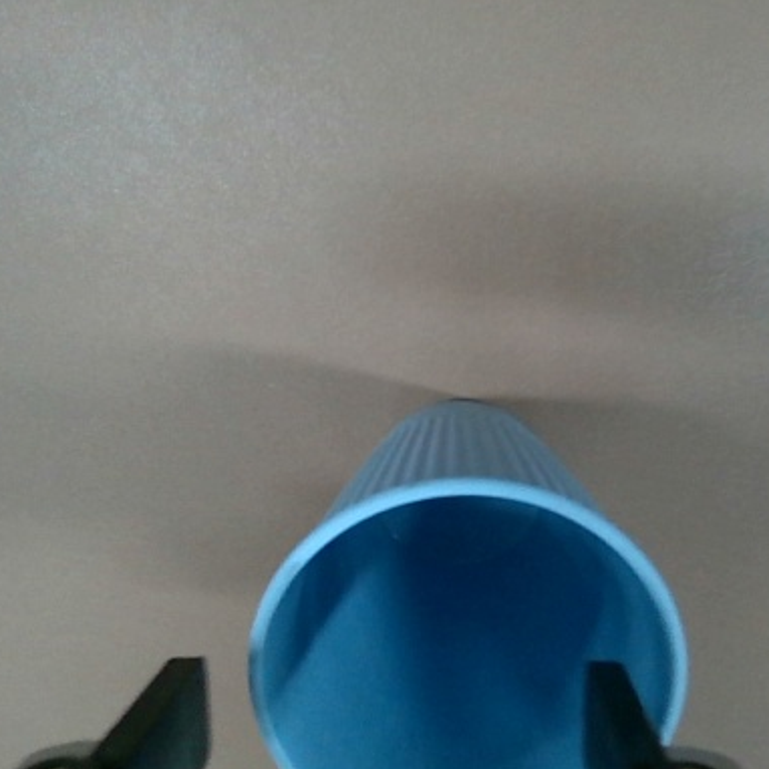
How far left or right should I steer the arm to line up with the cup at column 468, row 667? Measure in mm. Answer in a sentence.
The arm's lateral step to align the jaws with the cup at column 468, row 667 is 17 millimeters to the right.
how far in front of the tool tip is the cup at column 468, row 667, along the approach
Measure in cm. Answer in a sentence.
Moving straight along its axis, the tool tip reaches the level of the cup at column 468, row 667 after 3.5 centimeters.
